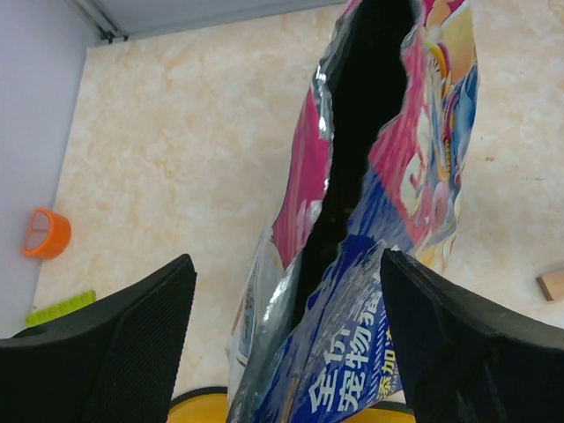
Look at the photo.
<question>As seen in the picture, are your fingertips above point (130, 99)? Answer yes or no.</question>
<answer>no</answer>
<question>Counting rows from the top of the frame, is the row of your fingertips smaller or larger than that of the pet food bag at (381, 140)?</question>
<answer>larger</answer>
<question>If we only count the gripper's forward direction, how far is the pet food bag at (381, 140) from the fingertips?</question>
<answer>~0.022 meters</answer>
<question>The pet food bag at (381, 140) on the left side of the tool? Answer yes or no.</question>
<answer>no</answer>
